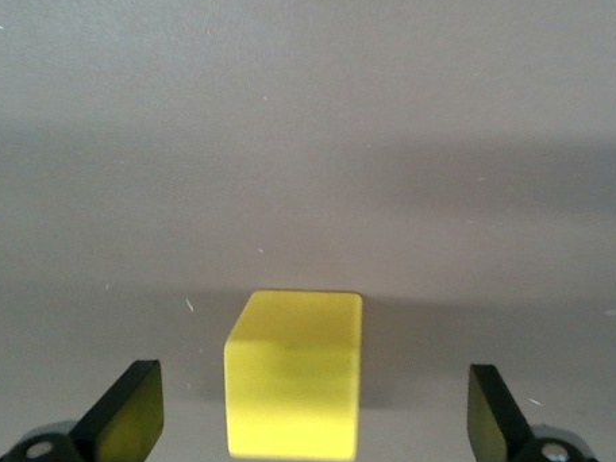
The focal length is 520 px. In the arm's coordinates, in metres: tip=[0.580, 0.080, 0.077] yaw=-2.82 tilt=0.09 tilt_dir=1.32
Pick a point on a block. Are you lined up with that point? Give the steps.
Block: pixel (292, 346)
Going straight down, the gripper lands at: (330, 320)
Gap right in the picture ≈ -0.014 m
Gap up in the picture ≈ -0.004 m
Picture right, in the arm's axes = (cos(yaw), sin(yaw)) = (cos(-2.82), sin(-2.82)) = (-0.949, -0.316)
Picture up, in the arm's axes = (-sin(yaw), cos(yaw)) = (0.316, -0.949)
Move = gap right × picture right + gap up × picture up = -0.014 × (-0.949, -0.316) + (-0.004) × (0.316, -0.949) = (0.012, 0.008) m
Goal = tip + move = (0.580, 0.080) + (0.012, 0.008) = (0.592, 0.088) m
Length of the move = √(0.012² + 0.008²) = 0.014 m
Lined up (within 0.02 m)? 0.014 < 0.02, so yes
